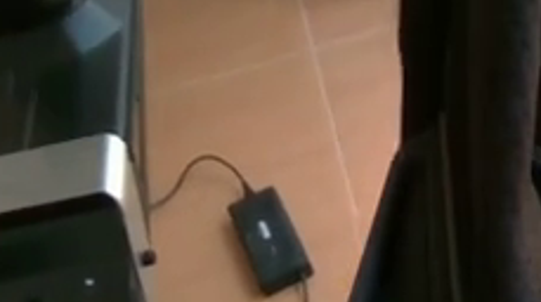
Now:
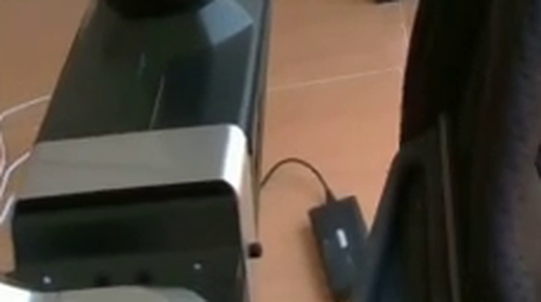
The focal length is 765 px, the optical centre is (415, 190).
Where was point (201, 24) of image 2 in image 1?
[68, 34]
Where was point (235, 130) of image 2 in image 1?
[113, 139]
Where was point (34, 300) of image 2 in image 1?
out of view
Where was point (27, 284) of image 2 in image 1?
out of view
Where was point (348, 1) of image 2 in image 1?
out of view
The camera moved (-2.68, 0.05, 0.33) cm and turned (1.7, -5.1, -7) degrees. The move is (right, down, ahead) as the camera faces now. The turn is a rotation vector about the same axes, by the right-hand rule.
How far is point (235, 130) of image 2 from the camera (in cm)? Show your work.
Same point in image 1: (113, 139)
Lens distortion: small
Without the rotation = (113, 139) rotated by (-1.7, 5.1, 7) degrees = (196, 132)
Shift in x = 196 − 235 = -39 px
Pixels from centre = 196 − 415 = -219 px
Depth = (focal length × move right − pixels from centre × move ahead) / shift = (765 × (-2.68) − (-219) × 0.33) / (-39) = (-2050.2 − (-72.27)) / (-39) = -1977.93 / (-39) = 50.7 cm
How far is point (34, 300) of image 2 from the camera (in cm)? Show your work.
Same point in image 1: out of view, so can't triangulate
Depth ≈ 43.4 cm
